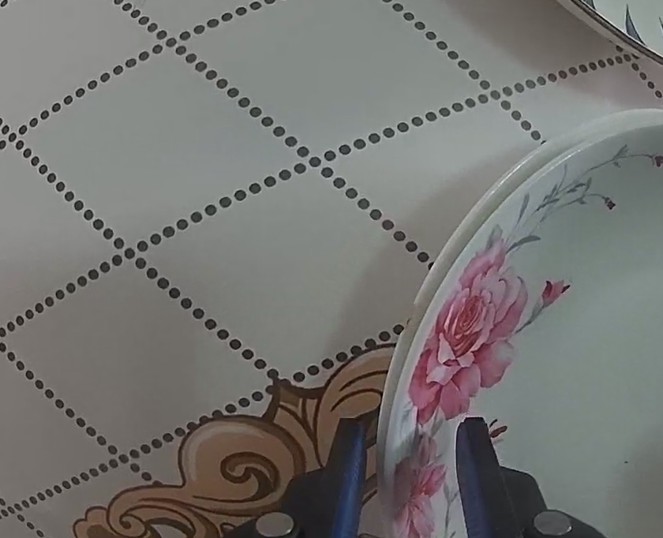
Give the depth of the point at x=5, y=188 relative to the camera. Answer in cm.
13.4 cm, roughly.
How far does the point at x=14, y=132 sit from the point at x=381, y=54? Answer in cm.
Roughly 12.4 cm.
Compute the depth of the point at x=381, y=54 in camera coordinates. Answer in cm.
I'd say 14.1 cm.
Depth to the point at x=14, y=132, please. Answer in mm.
Estimated at 134 mm.
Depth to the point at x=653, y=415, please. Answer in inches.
The camera is 5.3 in from the point at x=653, y=415.
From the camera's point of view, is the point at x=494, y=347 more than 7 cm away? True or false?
true
